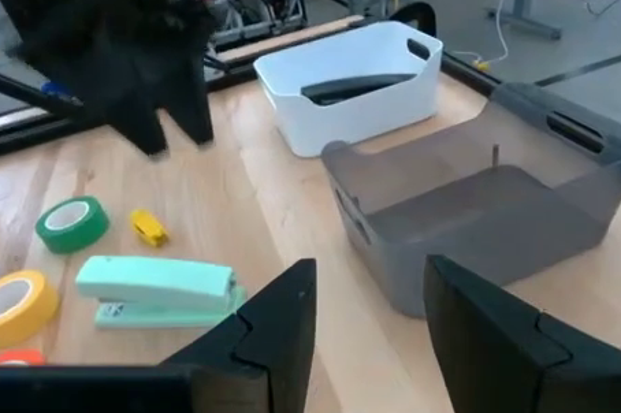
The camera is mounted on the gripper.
how much to move the arm left or right and up or down so it lines up with the stapler seen at (155, 291)
Give it in centimeters. No need to be exact.
=> 13 cm left, then 12 cm down.
How far into the scene is the stapler seen at (155, 291), counting from the camera (centimeters)? No need to be exact.
=> About 31 cm.
Tell me how much farther the gripper must advance to line up with the grey bin seen at (495, 194). Give it in centimeters. No need to be exact.
=> About 27 cm.
How far do I need to slide sideways to line up with the grey bin seen at (495, 194) (centimeters)? No need to be exact.
=> 14 cm right.
